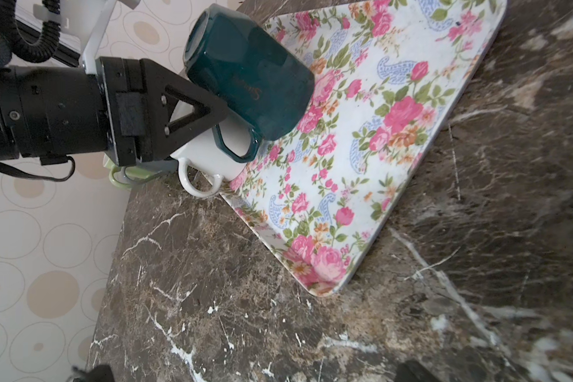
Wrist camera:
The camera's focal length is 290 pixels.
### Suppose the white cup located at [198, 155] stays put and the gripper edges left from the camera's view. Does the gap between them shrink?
Yes

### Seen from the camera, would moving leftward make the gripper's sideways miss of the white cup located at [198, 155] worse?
No

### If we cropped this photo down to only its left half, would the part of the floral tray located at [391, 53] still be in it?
No

